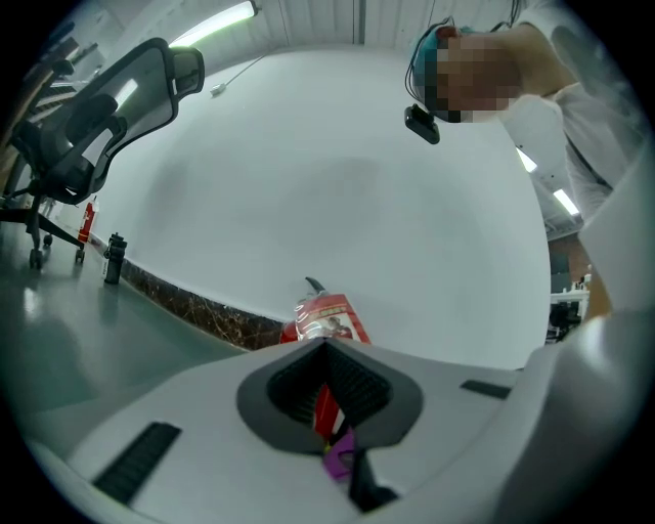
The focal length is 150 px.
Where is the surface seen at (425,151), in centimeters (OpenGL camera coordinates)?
(33.7, 38.0, -40.7)

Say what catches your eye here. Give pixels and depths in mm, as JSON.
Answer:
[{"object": "extinguisher", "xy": [322, 318], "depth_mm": 216}, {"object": "dark stone skirting", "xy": [193, 299], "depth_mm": 359}]

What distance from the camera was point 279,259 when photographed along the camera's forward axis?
0.374 metres

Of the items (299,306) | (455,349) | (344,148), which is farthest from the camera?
(344,148)

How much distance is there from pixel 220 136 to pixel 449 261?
3.183 feet

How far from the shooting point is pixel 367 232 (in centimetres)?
37.5

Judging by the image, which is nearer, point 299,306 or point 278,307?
point 299,306

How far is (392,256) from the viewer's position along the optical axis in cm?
36.1

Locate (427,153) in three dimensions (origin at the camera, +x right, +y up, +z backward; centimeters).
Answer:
(34.4, 37.7, -40.6)

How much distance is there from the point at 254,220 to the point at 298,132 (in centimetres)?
36.5

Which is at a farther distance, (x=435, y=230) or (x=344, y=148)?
(x=344, y=148)

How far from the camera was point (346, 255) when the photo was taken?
36.9 centimetres

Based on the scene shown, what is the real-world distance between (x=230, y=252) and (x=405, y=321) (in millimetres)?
486

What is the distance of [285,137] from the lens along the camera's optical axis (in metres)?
0.447

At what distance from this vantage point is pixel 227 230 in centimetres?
39.5

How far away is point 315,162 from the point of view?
0.419 metres

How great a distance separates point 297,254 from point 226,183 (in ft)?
1.177

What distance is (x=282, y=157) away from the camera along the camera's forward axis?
1.411 ft
